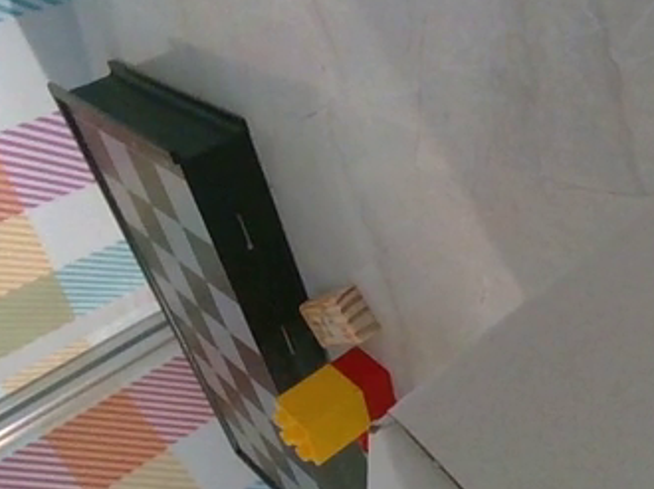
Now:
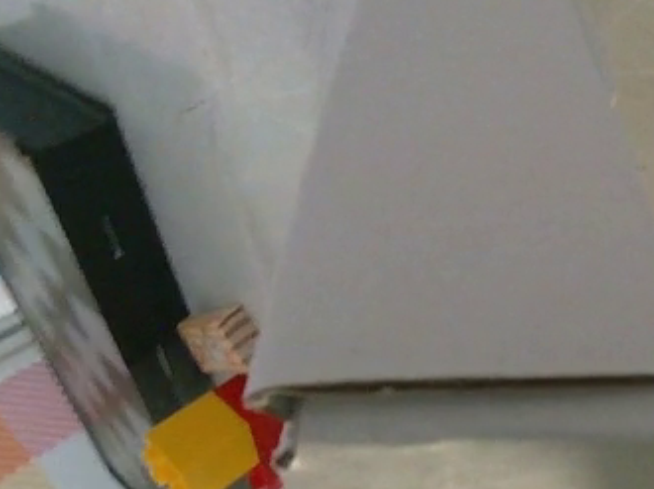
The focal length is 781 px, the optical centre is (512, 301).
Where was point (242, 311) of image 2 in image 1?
[355, 290]
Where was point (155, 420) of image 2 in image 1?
[280, 391]
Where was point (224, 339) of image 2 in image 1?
[340, 314]
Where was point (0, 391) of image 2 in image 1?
[139, 387]
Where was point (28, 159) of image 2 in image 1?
[179, 167]
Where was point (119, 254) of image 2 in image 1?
[250, 246]
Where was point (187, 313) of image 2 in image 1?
[306, 297]
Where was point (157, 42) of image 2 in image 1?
[283, 61]
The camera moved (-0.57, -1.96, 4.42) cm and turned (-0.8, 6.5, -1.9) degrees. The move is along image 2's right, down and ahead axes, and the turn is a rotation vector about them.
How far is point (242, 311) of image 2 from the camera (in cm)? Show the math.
Same point in image 1: (355, 290)
Lens distortion: small
Corrected for the turn = (355, 290) rotated by (0.8, -6.5, 1.9) degrees = (261, 272)
Shift in y = 272 - 311 = -39 px
Pixels from centre = 272 - 301 = -29 px
Depth = (focal length · move down - pixels from centre · move ahead) / shift = (781 · (-1.96) - (-29) · 4.42) / (-39) = (-1530.76 - (-128.18)) / (-39) = -1402.58 / (-39) = 36.0 cm
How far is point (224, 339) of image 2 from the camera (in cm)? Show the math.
Same point in image 1: (340, 314)
Lens distortion: small
Corrected for the turn = (340, 314) rotated by (0.8, -6.5, 1.9) degrees = (244, 296)
Shift in y = 296 - 339 = -43 px
Pixels from centre = 296 - 301 = -5 px
Depth = (focal length · move down - pixels from centre · move ahead) / shift = (781 · (-1.96) - (-5) · 4.42) / (-43) = (-1530.76 - (-22.1)) / (-43) = -1508.66 / (-43) = 35.1 cm
